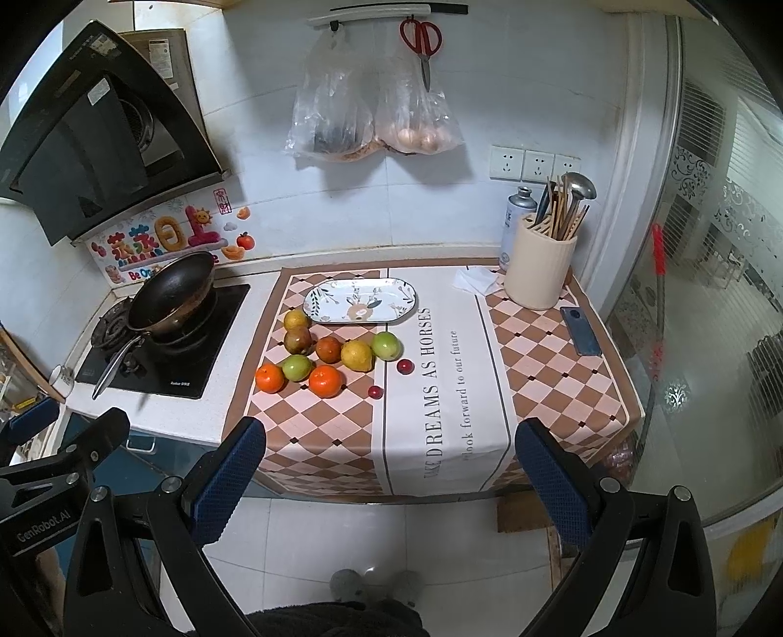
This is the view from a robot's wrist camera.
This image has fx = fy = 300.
**What is the real-world size of the plate @ (346, 299) at its longest?
(a) 280 mm (b) 183 mm**
(a) 280 mm

**From this vantage point, how far off is the plate @ (346, 299)?
(a) 243 mm (b) 137 mm (c) 765 mm (d) 431 mm**
(c) 765 mm

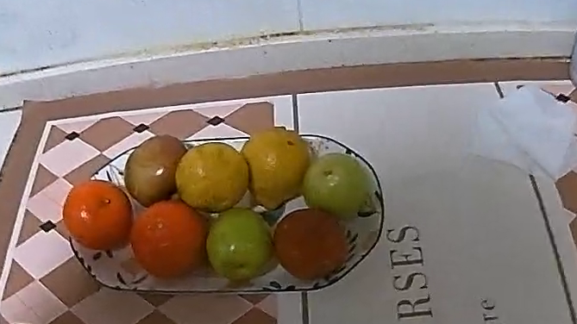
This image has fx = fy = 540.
**From this vantage point, how far off is the green apple @ (335, 181)?
(a) 873 mm (b) 1839 mm (c) 415 mm (d) 3873 mm**
(c) 415 mm

